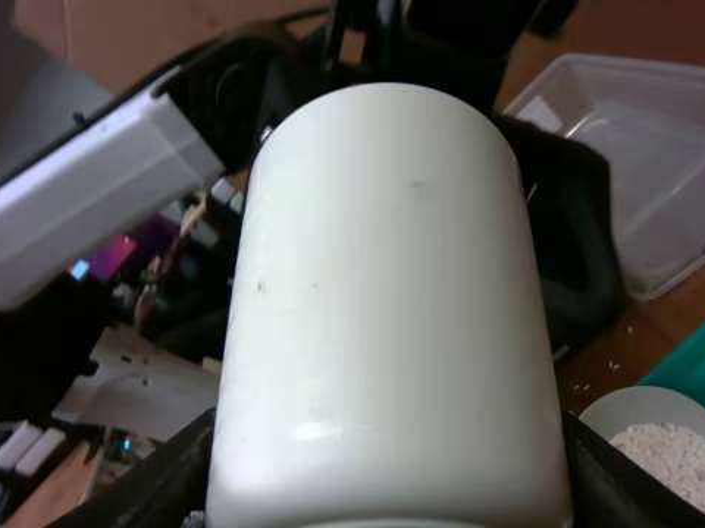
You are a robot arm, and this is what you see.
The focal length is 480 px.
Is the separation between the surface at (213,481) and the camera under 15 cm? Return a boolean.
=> True
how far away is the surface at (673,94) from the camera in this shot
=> 47.0 cm
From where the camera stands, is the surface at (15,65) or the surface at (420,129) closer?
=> The surface at (420,129)
